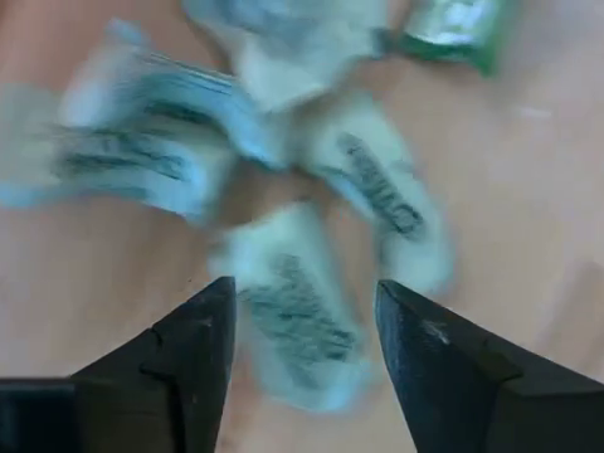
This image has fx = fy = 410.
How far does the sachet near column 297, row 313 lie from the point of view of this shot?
Around 11.4 cm

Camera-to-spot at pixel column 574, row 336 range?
Around 14.0 cm

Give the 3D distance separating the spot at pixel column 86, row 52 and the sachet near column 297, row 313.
Around 8.8 cm

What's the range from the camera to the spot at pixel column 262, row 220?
Around 11.3 cm

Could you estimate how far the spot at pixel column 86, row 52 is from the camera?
Around 9.9 cm

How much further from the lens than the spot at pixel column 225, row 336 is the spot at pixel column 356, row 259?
Around 3.0 cm

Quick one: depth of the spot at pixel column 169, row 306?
Around 11.0 cm

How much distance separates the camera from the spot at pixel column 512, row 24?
Around 12.2 cm

